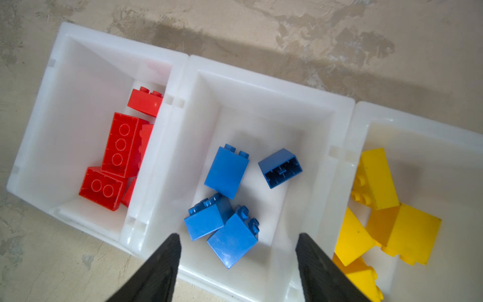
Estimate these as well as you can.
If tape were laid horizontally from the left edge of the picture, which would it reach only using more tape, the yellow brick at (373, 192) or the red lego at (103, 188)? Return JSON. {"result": "the yellow brick"}
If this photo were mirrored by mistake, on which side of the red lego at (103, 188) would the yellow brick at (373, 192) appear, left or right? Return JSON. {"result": "left"}
